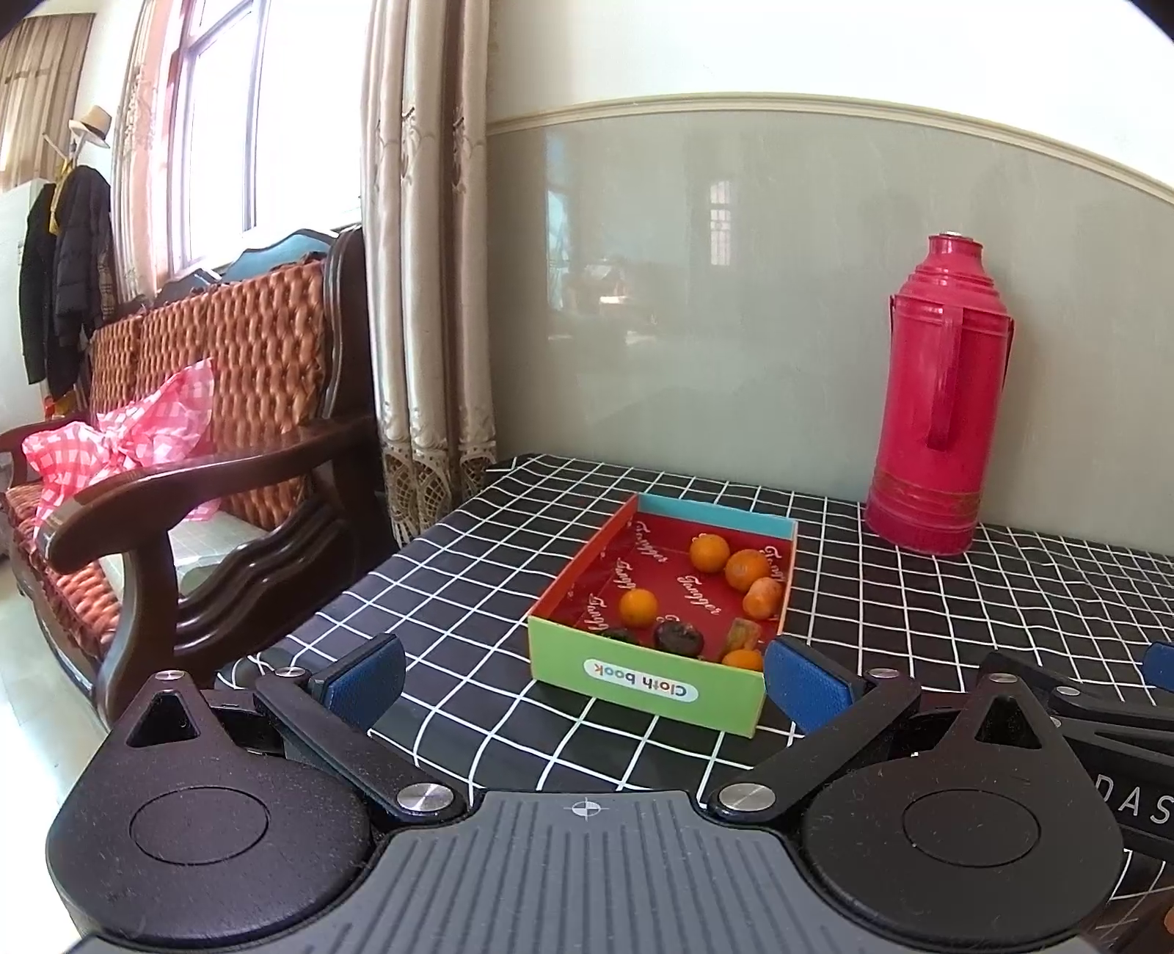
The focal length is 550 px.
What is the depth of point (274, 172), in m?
1.01
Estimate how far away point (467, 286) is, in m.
0.71
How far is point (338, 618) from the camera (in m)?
0.43
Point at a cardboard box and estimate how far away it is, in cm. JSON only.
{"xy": [642, 548], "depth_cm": 55.5}
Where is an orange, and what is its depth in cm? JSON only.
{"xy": [748, 564], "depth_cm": 46.9}
